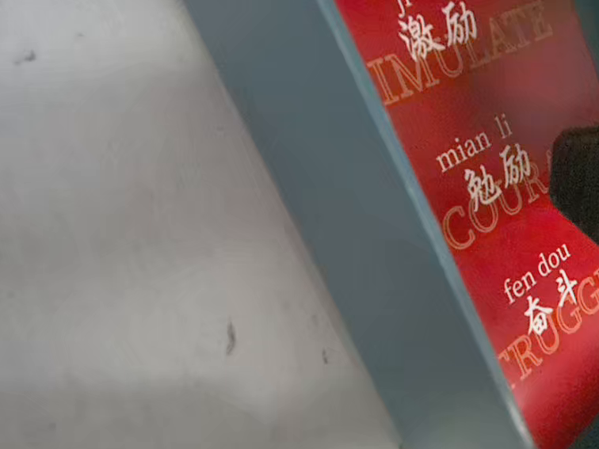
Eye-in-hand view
Pixel x=214, y=298 is how far from the camera? -> 124 millimeters.
Pixel x=518, y=155 vs pixel x=133, y=192: is the first one nearer the camera? -> Nope.
Pick the nearer of pixel x=394, y=245 and pixel x=169, y=81. -> Pixel x=394, y=245.
